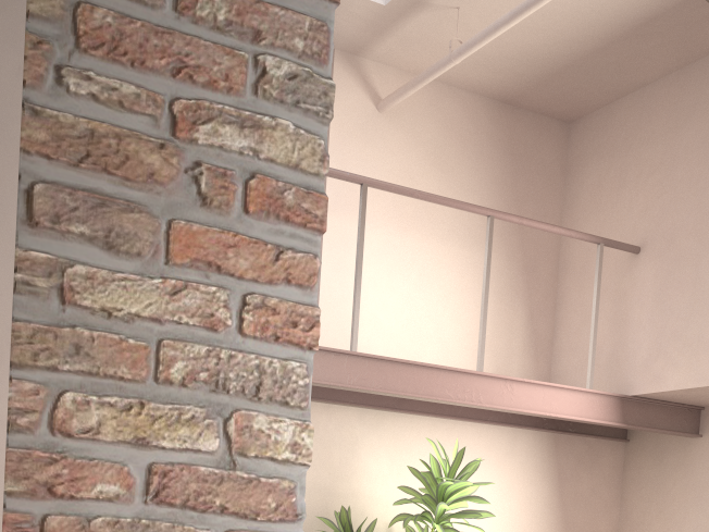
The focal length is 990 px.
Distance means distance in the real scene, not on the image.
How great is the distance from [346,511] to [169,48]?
186 inches

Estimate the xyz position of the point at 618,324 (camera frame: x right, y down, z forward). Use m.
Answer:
(1.77, 0.39, 6.86)

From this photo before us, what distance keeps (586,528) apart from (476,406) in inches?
73.3

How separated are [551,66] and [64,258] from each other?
6076 mm

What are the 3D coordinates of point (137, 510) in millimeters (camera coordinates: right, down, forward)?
(-282, 305, 1246)

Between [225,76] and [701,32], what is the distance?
561 centimetres

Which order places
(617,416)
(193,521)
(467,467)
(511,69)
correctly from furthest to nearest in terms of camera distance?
(511,69) → (617,416) → (467,467) → (193,521)

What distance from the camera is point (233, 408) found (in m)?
1.34

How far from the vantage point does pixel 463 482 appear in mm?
5740

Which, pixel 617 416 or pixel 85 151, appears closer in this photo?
pixel 85 151

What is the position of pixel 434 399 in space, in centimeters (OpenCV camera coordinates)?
(47, 76, 584)

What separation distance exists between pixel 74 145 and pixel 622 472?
6.76 m

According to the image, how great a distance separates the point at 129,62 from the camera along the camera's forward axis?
1.37m

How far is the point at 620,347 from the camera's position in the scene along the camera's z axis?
6.79 m

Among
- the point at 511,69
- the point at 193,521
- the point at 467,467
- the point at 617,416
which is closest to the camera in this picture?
the point at 193,521

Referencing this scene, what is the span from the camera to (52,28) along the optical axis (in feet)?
4.36

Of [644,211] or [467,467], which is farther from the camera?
[644,211]

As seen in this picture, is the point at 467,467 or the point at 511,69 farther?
the point at 511,69

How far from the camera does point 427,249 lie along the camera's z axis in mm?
7025

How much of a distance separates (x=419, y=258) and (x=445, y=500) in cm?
179

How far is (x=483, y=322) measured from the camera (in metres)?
6.15

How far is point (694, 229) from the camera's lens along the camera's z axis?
6.47 metres

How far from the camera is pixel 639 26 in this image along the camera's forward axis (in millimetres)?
6469
